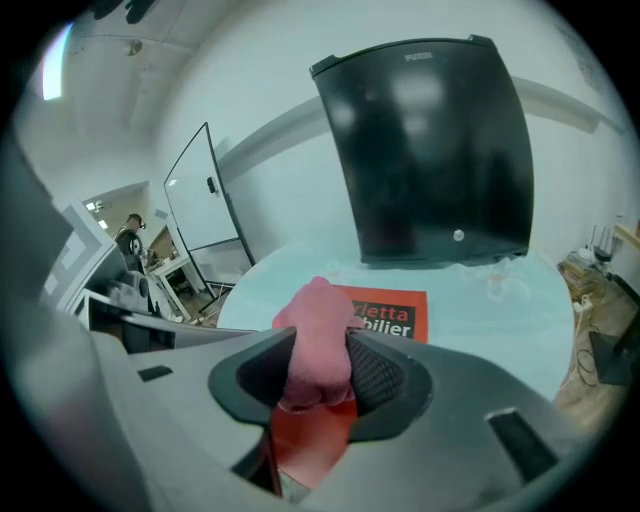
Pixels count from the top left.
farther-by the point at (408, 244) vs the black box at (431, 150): 88mm
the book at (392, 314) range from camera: 176mm
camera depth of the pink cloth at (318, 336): 94mm
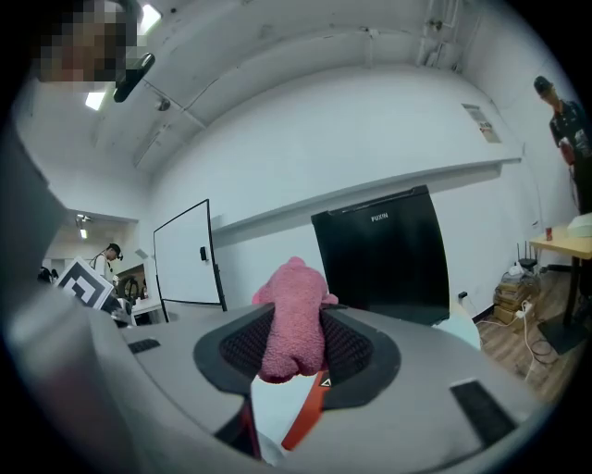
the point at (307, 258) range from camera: 1062mm
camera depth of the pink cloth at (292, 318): 88mm
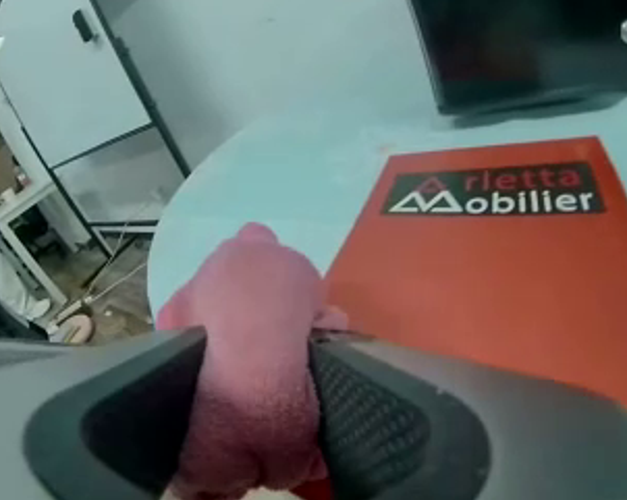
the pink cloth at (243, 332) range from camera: 104mm
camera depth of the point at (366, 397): 83mm
